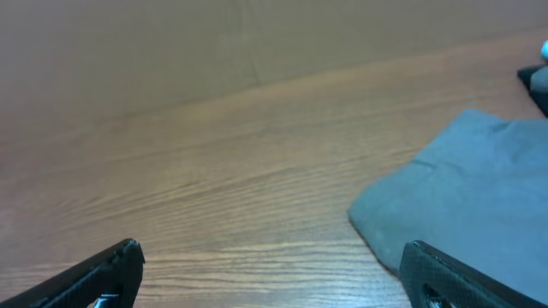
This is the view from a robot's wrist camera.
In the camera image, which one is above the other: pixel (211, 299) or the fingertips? the fingertips
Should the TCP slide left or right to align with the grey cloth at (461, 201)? right
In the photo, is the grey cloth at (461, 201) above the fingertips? yes
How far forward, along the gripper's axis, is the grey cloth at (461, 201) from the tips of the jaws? 187mm
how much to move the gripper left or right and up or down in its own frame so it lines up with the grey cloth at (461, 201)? 211mm right, 106mm down
